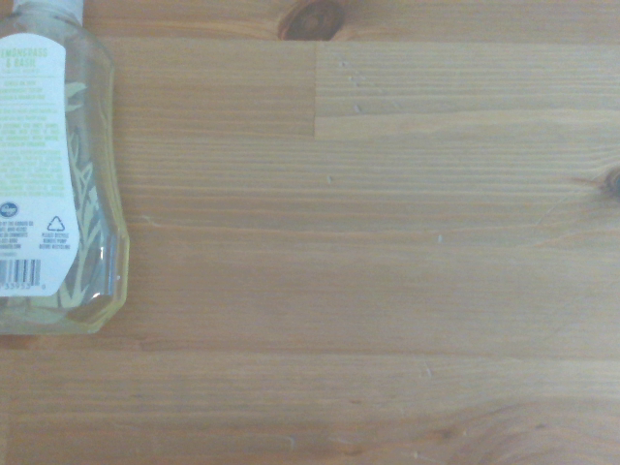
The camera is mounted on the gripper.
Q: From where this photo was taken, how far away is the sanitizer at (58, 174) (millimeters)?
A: 232 mm from the camera.
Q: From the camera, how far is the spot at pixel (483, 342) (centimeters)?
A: It's 24.4 cm away.
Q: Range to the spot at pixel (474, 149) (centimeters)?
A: 25.8 cm or so.
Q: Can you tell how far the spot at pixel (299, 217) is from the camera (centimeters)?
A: The spot at pixel (299, 217) sits about 25.4 cm away.
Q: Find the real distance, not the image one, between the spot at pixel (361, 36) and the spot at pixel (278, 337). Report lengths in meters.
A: Around 0.140 m.
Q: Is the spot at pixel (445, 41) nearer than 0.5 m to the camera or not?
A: Yep.
